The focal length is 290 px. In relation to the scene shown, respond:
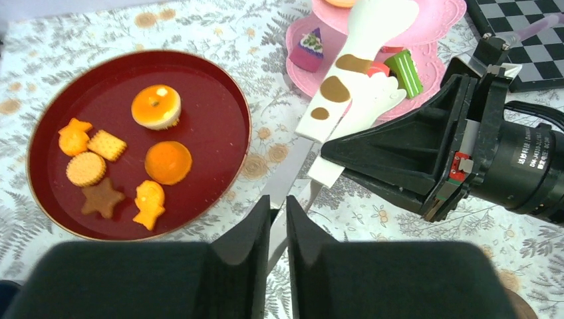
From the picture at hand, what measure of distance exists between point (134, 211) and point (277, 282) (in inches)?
8.09

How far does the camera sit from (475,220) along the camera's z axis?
1.248 ft

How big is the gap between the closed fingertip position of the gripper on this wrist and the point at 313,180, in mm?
65

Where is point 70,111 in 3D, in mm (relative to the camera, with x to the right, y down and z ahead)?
(-322, -77, 427)

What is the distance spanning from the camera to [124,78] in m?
0.458

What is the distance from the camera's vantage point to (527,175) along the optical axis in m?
0.172

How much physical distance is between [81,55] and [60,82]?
0.060 metres

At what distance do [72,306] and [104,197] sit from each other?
39.0 centimetres

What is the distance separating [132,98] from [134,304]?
48.3 cm

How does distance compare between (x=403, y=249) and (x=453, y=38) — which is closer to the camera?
(x=403, y=249)

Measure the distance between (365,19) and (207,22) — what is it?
41.5cm

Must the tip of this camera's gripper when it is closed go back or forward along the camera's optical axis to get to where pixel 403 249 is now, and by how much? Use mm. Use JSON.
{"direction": "back", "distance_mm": 115}

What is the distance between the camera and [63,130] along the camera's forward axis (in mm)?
401

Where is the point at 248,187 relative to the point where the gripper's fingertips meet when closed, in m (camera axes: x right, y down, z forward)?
(-0.046, 0.015, 0.243)

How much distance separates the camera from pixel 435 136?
20.3 cm

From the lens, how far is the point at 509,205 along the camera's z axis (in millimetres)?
189

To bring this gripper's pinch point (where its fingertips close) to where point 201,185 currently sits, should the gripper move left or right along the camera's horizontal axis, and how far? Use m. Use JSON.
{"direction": "left", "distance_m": 0.109}

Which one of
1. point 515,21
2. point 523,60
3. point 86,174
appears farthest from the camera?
point 515,21

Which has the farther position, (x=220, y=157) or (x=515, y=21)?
(x=515, y=21)

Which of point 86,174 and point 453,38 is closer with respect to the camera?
point 86,174

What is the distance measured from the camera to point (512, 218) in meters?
0.382

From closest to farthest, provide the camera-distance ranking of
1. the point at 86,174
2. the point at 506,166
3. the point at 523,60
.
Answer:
the point at 506,166 → the point at 86,174 → the point at 523,60

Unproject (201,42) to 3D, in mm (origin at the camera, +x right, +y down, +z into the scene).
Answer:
(-144, -209, 497)

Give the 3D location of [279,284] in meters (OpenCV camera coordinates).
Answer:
(-0.005, 0.148, 0.344)

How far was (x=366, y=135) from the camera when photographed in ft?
0.704

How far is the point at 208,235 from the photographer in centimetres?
36.5

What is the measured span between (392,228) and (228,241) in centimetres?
33.5
